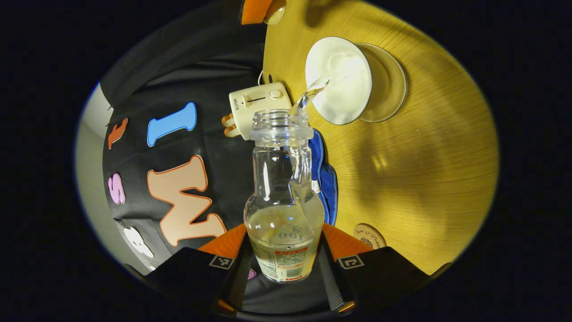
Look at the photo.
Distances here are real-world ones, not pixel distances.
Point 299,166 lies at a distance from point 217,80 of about 0.776 m.
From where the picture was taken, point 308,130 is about 0.090 m away.
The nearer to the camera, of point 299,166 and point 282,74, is point 299,166.
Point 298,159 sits 0.087 m from the camera.
